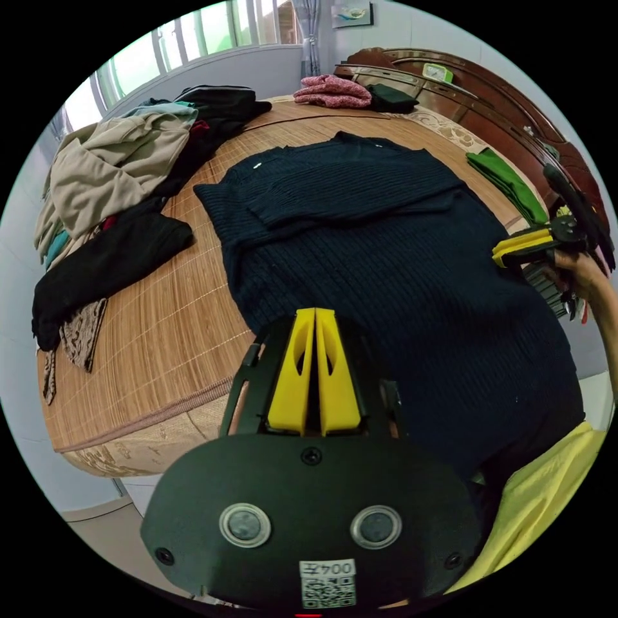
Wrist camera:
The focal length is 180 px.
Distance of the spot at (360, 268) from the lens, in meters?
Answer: 0.176 meters
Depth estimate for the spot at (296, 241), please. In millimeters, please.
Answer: 189 millimeters
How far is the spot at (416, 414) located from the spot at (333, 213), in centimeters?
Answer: 22.8 centimeters
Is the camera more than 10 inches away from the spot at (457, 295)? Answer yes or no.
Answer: no
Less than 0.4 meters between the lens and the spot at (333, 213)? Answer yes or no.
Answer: yes
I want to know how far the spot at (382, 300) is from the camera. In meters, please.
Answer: 0.166 meters
